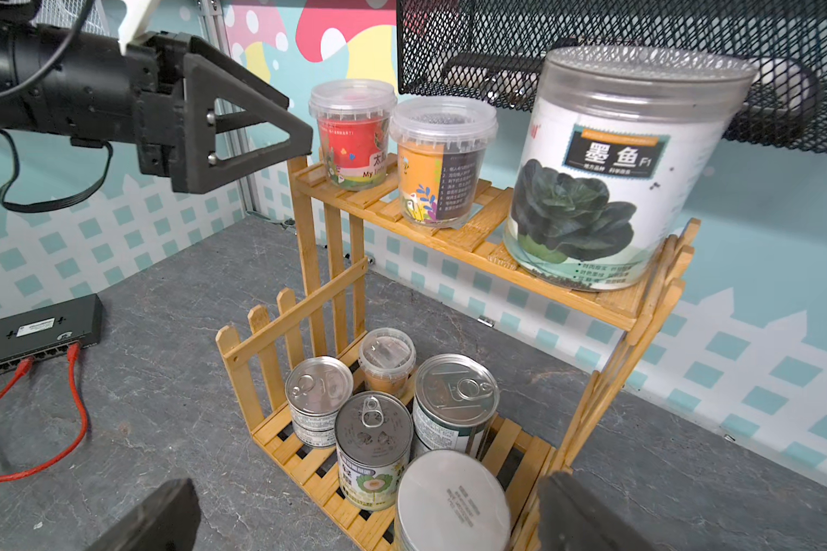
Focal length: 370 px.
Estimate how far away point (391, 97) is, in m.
0.282
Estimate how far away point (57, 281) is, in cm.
65.6
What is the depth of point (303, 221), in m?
0.368
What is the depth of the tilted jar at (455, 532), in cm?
26.7
